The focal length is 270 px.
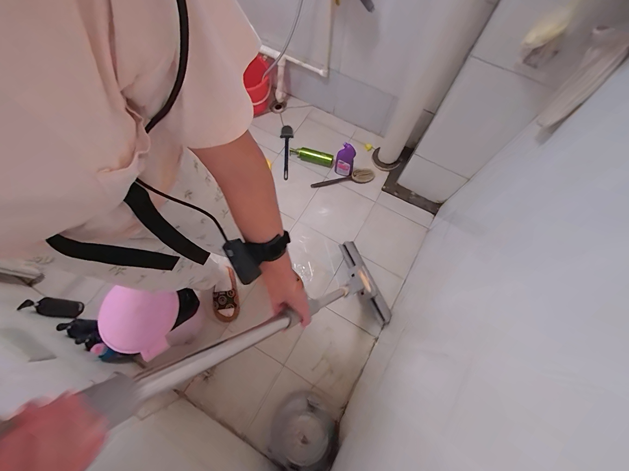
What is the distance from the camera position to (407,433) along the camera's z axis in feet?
3.204

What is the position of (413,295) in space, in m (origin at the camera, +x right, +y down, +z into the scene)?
(0.466, 0.279, 1.258)

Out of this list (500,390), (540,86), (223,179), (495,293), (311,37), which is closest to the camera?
(223,179)

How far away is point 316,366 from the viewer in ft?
3.884

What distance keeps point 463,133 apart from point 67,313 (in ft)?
5.923

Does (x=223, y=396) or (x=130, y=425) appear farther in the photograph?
(x=223, y=396)

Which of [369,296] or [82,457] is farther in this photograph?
[369,296]

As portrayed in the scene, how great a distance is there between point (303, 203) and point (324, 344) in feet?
2.359

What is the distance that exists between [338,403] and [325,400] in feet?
0.185

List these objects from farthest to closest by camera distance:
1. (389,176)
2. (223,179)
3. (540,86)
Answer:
(389,176), (540,86), (223,179)

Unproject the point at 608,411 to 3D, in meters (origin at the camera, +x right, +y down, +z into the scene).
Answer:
(0.880, 0.526, 0.804)

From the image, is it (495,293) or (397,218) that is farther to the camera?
(397,218)

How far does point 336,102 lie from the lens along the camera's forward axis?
1.470m

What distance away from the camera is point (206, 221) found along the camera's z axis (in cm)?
58.6

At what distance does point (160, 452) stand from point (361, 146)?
153.4 centimetres

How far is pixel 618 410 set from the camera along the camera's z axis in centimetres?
79.0

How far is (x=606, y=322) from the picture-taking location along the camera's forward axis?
0.833 meters

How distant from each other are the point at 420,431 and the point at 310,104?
5.439 feet

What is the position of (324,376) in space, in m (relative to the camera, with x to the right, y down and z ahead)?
(0.042, 0.611, 1.166)

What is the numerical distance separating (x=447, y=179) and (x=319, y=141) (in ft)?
2.402

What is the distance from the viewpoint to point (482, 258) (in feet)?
3.811

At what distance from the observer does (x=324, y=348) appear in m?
1.210

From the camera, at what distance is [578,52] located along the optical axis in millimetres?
595
